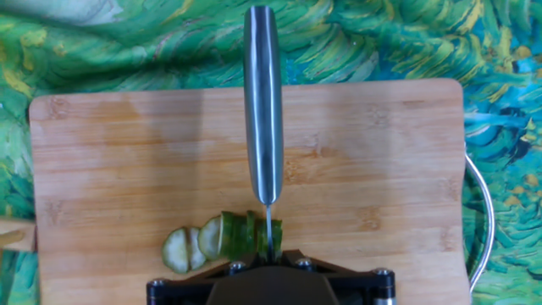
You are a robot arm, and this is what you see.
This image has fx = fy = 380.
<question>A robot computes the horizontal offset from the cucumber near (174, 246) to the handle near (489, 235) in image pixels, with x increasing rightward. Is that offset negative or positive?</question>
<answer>positive</answer>
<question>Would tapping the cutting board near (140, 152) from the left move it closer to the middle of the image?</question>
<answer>yes</answer>
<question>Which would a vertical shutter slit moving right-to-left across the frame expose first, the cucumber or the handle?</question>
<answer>the handle</answer>
